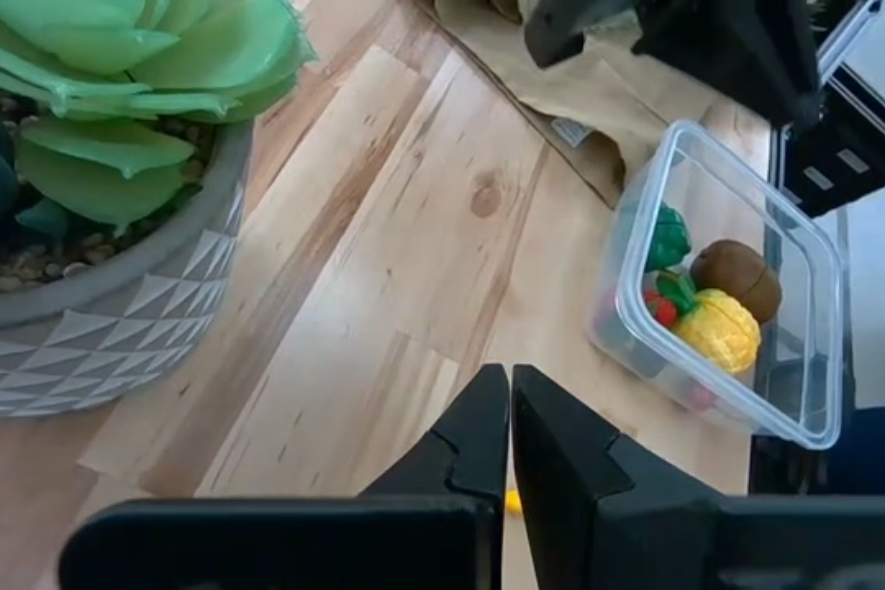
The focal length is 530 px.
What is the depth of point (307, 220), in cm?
27.7
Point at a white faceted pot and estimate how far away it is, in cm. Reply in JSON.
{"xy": [51, 346], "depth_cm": 12.4}
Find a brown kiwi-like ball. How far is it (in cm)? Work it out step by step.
Pixel: (730, 267)
Endpoints: (700, 254), (781, 300)
Span in pixels = sqrt((781 - 700)^2 + (300 - 254)^2) = 93 px
Real span: about 6.4 cm
Distance from the camera = focal length * real span / span in pixels = 530 * 6.4 / 93 = 36.5 cm
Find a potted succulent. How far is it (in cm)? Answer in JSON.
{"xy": [107, 92], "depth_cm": 9.6}
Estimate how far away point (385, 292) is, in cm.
28.5
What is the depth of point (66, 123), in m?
0.10
